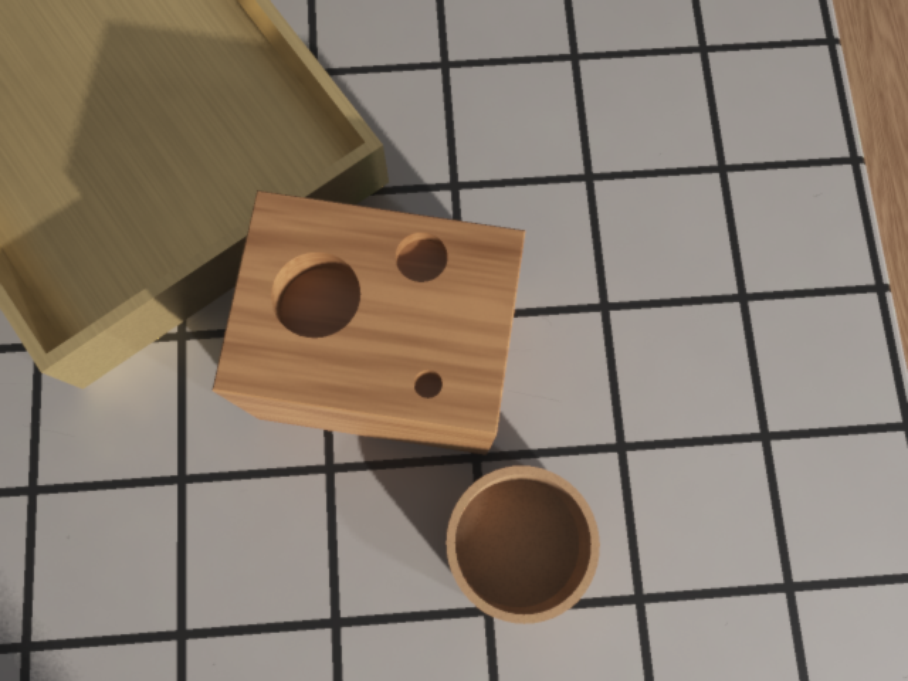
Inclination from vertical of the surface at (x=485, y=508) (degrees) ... 90 deg
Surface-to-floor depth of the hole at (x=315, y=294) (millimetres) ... 15 mm
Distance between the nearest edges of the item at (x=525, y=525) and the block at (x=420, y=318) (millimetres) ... 8 mm
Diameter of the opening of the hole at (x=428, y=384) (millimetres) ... 8 mm
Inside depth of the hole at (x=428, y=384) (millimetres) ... 7 mm
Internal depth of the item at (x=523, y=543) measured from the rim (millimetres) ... 22 mm
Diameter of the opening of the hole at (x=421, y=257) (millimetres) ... 16 mm
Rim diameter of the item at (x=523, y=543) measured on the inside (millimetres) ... 44 mm
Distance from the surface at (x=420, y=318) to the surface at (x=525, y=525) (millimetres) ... 91 mm
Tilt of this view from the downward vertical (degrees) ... 13 deg
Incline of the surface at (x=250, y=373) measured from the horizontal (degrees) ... 0 deg
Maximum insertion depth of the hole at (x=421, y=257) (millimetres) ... 6 mm
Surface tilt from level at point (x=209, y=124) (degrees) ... 0 deg
